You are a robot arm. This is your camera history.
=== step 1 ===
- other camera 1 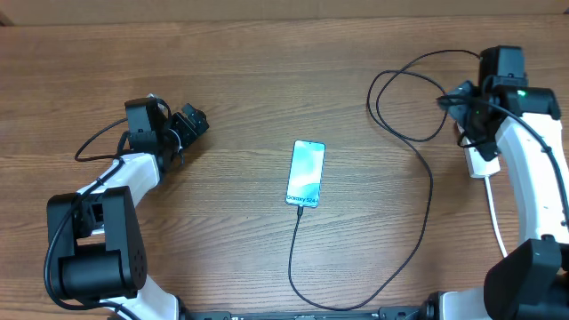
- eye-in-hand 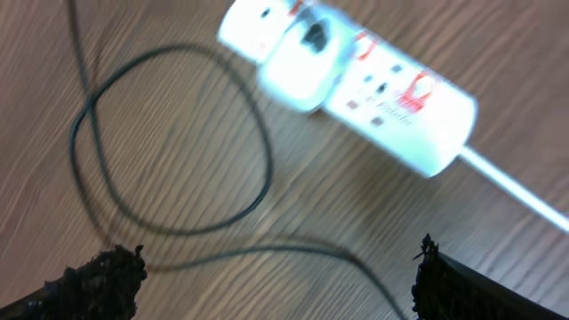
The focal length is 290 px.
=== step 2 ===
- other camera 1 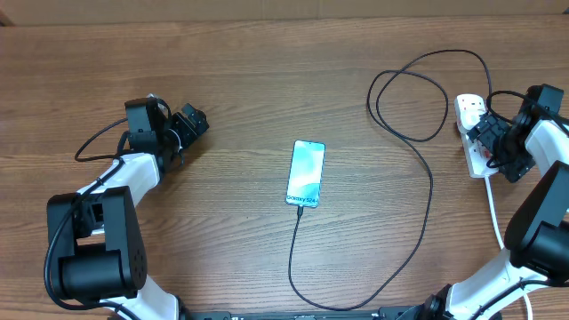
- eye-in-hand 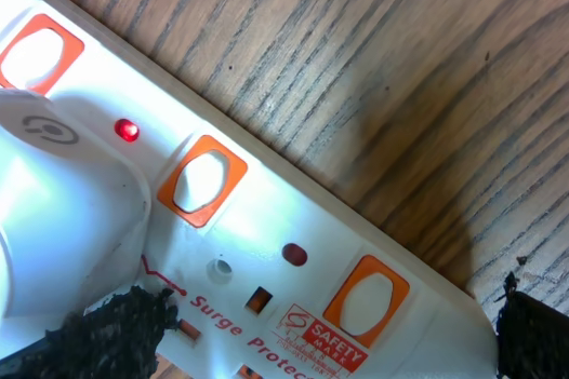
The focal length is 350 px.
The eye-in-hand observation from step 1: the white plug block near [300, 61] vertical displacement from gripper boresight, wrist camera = 2 inches up
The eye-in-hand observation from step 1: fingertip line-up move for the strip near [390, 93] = 3 inches right, 1 inch up
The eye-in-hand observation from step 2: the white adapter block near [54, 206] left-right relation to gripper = left
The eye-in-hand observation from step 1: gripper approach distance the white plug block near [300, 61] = 6 inches
